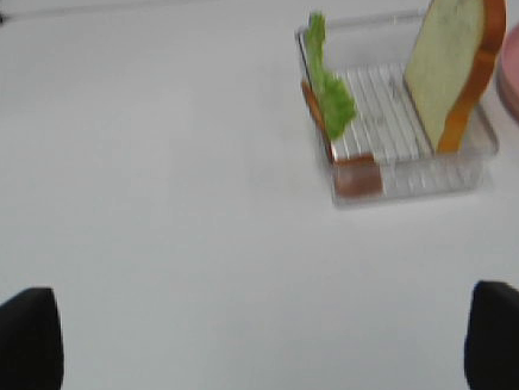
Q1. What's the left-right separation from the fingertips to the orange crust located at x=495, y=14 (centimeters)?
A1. 17.4 cm right

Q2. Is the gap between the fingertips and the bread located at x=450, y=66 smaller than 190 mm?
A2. no

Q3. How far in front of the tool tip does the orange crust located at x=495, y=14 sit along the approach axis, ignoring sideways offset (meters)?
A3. 0.337 m

